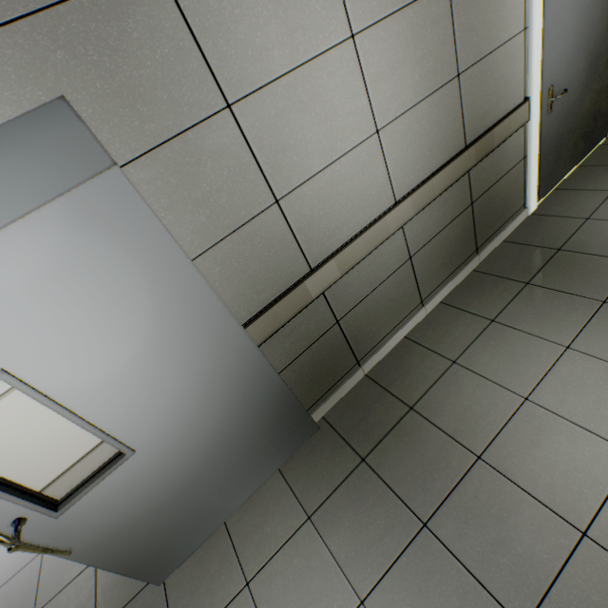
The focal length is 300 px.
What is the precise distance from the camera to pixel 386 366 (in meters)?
2.56

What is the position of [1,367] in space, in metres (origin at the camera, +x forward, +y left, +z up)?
(1.20, 1.20, -0.25)

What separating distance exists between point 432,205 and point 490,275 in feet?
3.21

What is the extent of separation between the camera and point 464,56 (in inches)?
81.4

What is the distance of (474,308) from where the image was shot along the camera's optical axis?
2621 mm

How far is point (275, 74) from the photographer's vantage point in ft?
4.83

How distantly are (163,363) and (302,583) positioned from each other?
1.47 metres

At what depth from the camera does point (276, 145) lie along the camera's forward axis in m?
1.59

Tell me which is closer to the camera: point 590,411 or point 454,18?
point 590,411

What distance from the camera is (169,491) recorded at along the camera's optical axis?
182cm

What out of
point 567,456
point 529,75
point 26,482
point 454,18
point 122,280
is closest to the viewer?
point 122,280

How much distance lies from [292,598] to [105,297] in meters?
1.88

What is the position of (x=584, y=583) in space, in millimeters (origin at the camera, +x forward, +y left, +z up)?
(1316, -1216, -1212)

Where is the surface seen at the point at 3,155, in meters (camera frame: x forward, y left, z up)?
(1.00, 0.99, 0.49)

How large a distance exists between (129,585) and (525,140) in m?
4.78

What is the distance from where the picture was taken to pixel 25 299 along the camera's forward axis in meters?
1.17

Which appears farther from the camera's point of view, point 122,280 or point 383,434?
point 383,434

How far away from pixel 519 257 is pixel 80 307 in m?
3.36

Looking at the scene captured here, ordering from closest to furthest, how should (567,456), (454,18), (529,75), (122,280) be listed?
(122,280), (567,456), (454,18), (529,75)

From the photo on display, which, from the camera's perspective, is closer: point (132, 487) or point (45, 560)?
point (132, 487)

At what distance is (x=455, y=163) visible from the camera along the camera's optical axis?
7.52 feet

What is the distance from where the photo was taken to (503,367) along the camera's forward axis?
215cm

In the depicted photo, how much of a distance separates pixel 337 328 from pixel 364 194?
95 cm
